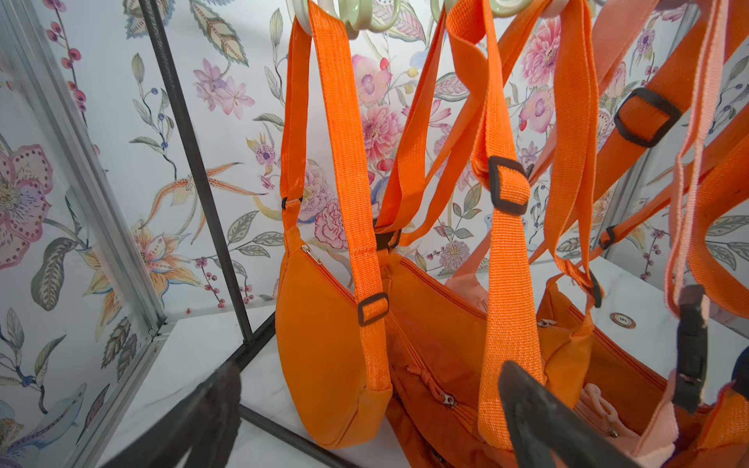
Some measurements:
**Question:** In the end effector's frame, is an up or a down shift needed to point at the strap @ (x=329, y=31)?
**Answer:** You'd move up.

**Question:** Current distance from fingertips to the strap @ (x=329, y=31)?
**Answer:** I estimate 20.5 centimetres.

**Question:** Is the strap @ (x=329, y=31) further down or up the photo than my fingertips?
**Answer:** The strap @ (x=329, y=31) is further up in the photo.

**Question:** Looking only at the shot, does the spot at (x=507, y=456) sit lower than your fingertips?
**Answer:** Yes.

